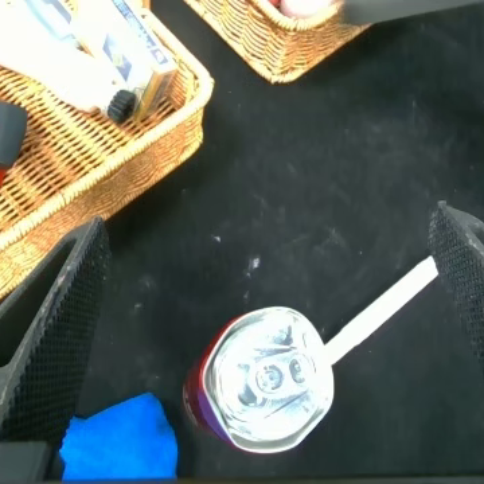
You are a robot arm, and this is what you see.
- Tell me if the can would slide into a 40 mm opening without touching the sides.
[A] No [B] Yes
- A
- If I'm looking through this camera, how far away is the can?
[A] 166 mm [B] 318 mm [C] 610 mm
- A
